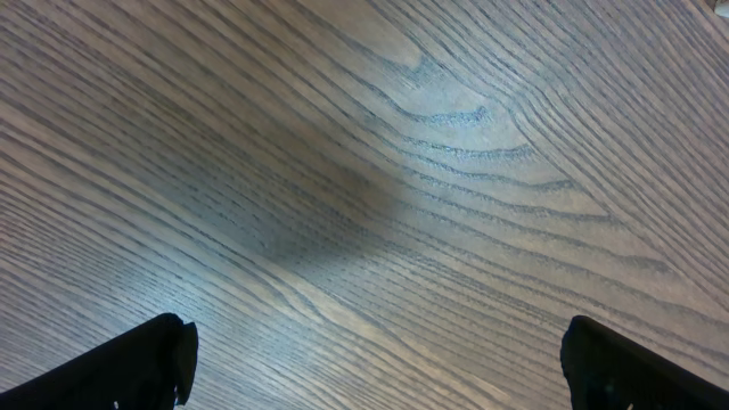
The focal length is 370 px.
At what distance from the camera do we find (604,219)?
198 mm

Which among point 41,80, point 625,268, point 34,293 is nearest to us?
point 41,80

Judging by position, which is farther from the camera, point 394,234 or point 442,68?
point 394,234

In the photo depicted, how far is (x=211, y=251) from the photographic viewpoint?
0.18 meters

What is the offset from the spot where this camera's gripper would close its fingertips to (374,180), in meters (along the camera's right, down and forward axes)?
(0.005, -0.046, 0.085)

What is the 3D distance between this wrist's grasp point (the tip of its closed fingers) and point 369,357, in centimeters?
12.6

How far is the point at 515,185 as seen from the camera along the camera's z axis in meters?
0.19

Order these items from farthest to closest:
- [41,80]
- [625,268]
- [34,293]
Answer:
[625,268], [34,293], [41,80]

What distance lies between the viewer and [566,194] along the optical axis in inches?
7.56

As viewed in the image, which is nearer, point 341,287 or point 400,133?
point 400,133

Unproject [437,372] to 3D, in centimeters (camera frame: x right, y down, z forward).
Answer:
(4.2, 9.9, 21.8)

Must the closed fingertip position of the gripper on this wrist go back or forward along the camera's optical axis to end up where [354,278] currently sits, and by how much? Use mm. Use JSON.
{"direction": "forward", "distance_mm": 99}

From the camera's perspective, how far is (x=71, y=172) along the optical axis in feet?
0.54

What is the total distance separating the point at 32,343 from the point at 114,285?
5.5cm

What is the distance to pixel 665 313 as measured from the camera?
0.22 metres

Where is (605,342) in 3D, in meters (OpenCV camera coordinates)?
(0.051, 0.029, 0.078)

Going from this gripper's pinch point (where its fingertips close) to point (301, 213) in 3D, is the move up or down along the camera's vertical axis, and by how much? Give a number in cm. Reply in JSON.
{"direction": "up", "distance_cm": 3.0}

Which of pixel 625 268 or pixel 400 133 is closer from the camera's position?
pixel 400 133

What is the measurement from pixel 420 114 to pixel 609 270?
14.3cm

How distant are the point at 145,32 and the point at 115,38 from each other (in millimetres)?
12

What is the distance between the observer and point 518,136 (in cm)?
18.0

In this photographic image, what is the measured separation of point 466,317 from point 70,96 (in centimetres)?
21.9

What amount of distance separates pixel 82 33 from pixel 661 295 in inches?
12.74

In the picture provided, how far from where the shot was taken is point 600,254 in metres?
0.20

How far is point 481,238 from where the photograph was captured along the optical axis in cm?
19.5

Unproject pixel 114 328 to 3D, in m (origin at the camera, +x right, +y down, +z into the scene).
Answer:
(-0.130, 0.063, 0.189)

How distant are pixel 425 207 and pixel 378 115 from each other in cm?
5.1
